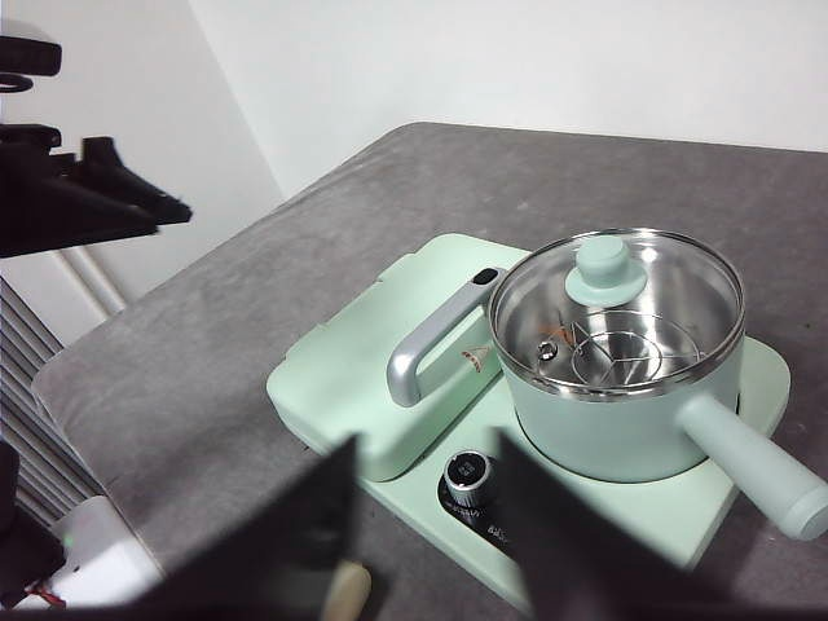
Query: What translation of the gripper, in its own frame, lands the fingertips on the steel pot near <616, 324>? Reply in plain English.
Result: The TCP reaches the steel pot near <616, 324> after a tool-frame translation of 122 millimeters to the right, 72 millimeters down and 240 millimeters forward.
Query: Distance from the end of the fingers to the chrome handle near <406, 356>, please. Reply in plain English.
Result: 303 millimeters from the fingertips.
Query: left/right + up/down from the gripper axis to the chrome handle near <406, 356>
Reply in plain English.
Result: It's 13 millimeters to the left and 115 millimeters down.
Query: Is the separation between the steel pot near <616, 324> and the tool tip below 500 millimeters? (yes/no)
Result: Yes
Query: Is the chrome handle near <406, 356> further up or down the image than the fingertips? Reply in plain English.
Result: In the image, the chrome handle near <406, 356> appears further up.
